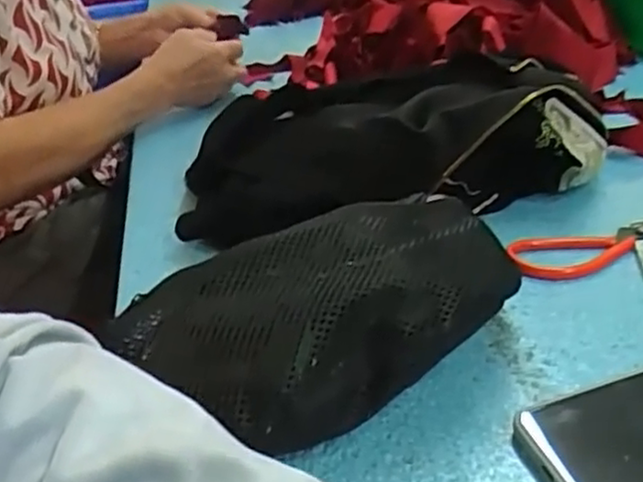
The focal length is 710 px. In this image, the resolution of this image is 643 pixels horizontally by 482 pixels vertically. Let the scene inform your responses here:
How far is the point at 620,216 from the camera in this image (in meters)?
0.536

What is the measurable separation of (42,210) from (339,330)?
1.909 feet

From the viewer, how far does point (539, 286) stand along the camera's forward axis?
1.567ft

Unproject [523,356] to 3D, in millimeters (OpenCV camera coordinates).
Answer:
(121, 69, 422)

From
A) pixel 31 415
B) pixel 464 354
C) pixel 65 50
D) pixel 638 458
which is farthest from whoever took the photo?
pixel 65 50

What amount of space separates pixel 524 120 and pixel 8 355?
39.6 cm

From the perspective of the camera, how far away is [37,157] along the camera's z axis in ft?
2.175

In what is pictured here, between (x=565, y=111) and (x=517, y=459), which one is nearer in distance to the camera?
(x=517, y=459)

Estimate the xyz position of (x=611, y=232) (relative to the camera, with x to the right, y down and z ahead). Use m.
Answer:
(0.216, -0.006, 0.523)

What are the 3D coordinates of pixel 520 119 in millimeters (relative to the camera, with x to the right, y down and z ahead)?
(146, -89, 519)

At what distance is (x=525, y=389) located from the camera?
399 mm

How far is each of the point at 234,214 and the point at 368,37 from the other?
1.050 ft

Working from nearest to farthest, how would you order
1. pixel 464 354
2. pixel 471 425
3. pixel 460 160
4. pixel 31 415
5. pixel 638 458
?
pixel 31 415 < pixel 638 458 < pixel 471 425 < pixel 464 354 < pixel 460 160

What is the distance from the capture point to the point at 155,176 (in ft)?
2.188

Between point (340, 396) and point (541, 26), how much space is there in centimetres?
40.9

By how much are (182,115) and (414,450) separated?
21.00 inches

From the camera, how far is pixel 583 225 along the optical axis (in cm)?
52.8

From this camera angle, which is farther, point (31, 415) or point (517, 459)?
point (517, 459)

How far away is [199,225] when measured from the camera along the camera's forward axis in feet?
1.823

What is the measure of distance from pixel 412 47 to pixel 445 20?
0.071 m

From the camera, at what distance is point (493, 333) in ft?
1.449

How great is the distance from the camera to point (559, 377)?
16.00 inches

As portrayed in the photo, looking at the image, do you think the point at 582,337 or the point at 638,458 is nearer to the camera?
the point at 638,458
